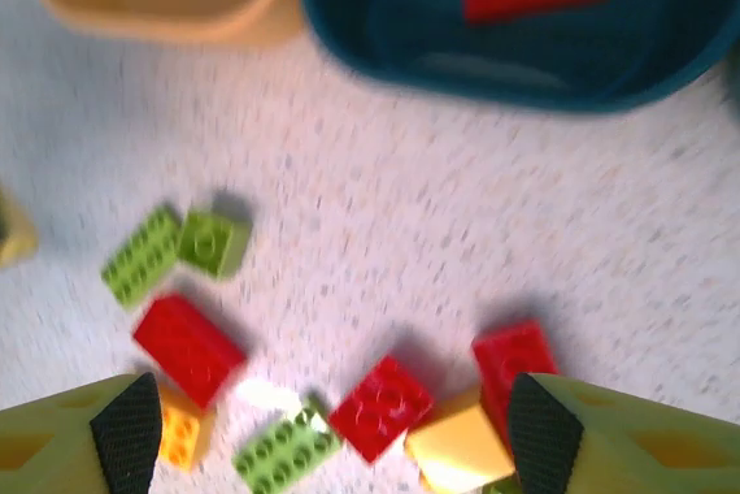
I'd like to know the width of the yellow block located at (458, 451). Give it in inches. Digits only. 1.5
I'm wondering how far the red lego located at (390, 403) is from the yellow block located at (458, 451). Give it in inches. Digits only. 1.5
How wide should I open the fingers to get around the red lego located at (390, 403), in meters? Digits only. 0.030
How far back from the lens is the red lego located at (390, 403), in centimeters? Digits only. 24.7
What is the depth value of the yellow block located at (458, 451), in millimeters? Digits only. 226
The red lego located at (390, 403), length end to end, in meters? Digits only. 0.046
